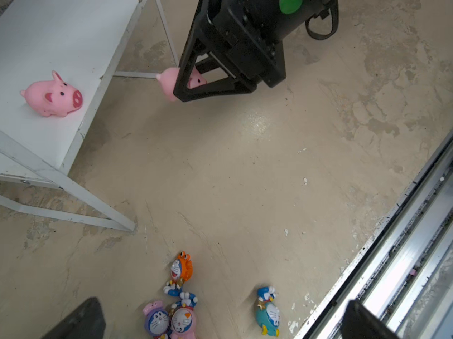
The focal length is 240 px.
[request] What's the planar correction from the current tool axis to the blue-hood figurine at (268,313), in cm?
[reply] 5.2 cm to the right, 16.7 cm down
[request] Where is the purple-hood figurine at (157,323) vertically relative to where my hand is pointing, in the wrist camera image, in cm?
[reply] 18.4 cm down
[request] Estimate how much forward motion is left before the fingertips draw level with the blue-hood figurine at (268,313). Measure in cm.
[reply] 11.9 cm
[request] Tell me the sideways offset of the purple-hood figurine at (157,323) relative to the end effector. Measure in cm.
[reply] 7.7 cm to the left
